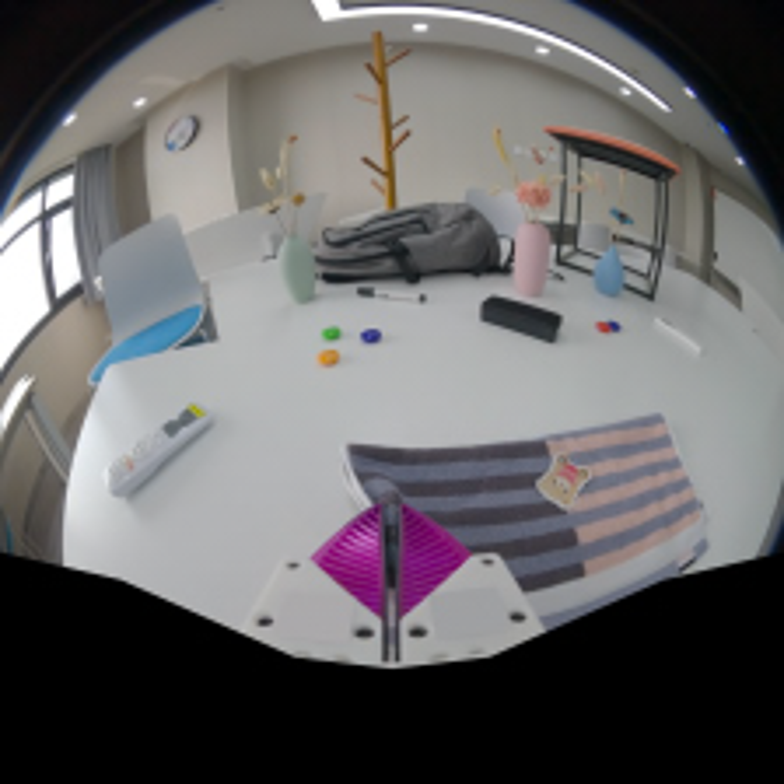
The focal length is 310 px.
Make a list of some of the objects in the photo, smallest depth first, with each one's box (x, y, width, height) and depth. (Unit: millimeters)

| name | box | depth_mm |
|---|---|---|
| striped cloth | [346, 413, 361, 217] | 172 |
| small round magnet | [318, 350, 22, 18] | 398 |
| black rectangular case | [480, 298, 84, 45] | 428 |
| pink vase | [514, 220, 36, 78] | 499 |
| green vase | [276, 234, 39, 70] | 539 |
| blue vase | [595, 245, 28, 53] | 552 |
| gray backpack | [315, 203, 196, 81] | 603 |
| white chair | [186, 192, 140, 84] | 1302 |
| white chair | [466, 189, 59, 53] | 1377 |
| white chair | [578, 220, 34, 36] | 1836 |

